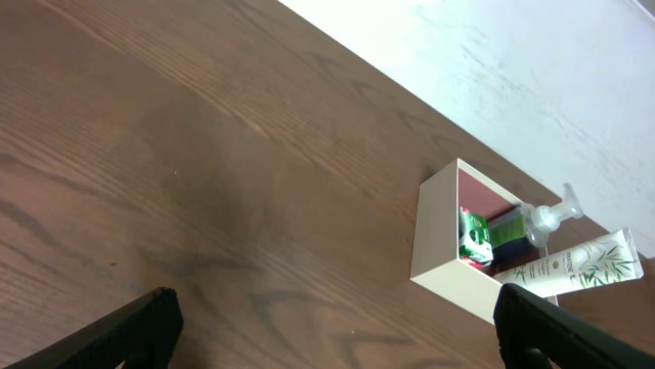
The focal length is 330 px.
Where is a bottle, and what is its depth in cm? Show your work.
Position in the image: (522, 229)
Endpoints: (523, 203), (543, 246)
Apparent size = √((543 - 523)² + (246 - 203)²) = 47 px
True size ≈ 7.2 cm
Distance from the camera = focal length · true size / apparent size = 330 · 7.2 / 47 = 50.6 cm
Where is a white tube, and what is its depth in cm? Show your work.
Position in the image: (599, 262)
Endpoints: (560, 251), (574, 291)
Apparent size = √((574 - 560)² + (291 - 251)²) = 42 px
True size ≈ 5.2 cm
Distance from the camera = focal length · true size / apparent size = 330 · 5.2 / 42 = 40.9 cm
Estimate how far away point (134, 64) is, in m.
0.430
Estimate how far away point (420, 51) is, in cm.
67.6
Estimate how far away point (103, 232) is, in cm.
31.9
